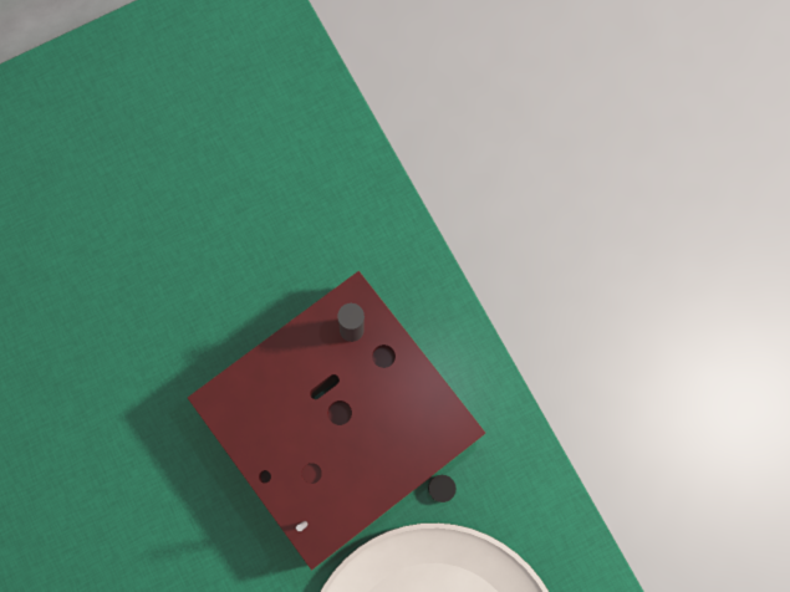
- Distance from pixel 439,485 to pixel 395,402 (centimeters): 9.5 centimetres
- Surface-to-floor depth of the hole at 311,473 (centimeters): 0.5 centimetres
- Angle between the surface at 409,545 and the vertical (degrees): 69°
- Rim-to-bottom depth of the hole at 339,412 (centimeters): 1.7 centimetres
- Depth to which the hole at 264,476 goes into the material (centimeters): 1.9 centimetres
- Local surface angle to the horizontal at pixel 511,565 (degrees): 29°
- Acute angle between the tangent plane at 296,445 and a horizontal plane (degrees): 0°
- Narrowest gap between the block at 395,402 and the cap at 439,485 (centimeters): 0.4 centimetres
